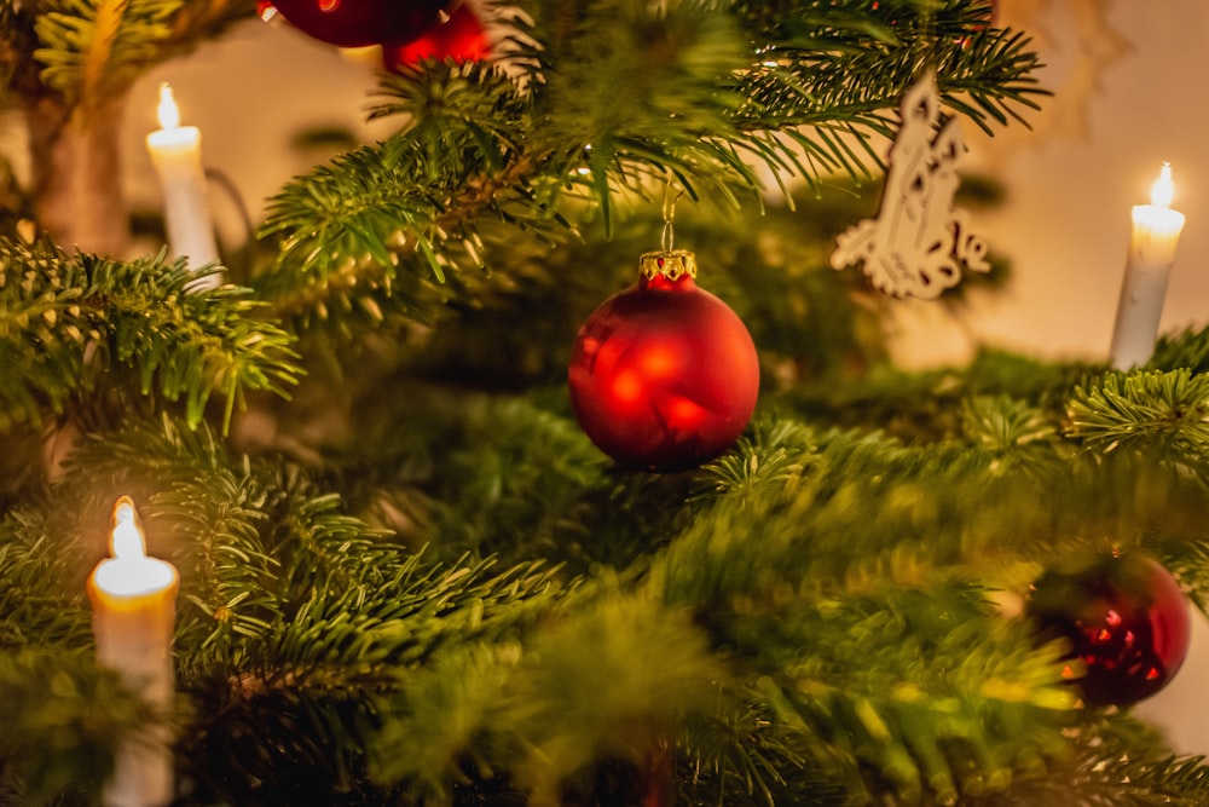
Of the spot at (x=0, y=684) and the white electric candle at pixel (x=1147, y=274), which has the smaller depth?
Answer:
Measured from the camera, the closer of the spot at (x=0, y=684) and the white electric candle at pixel (x=1147, y=274) is the spot at (x=0, y=684).
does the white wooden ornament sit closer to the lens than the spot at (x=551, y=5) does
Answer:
No
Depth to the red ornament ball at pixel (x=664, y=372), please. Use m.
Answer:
The depth at the red ornament ball at pixel (x=664, y=372) is 0.436m.
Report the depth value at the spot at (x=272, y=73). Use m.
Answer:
From where the picture was taken, the spot at (x=272, y=73) is about 0.695m away.
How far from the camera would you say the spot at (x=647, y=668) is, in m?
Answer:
The distance between the lens and the spot at (x=647, y=668) is 0.322m.
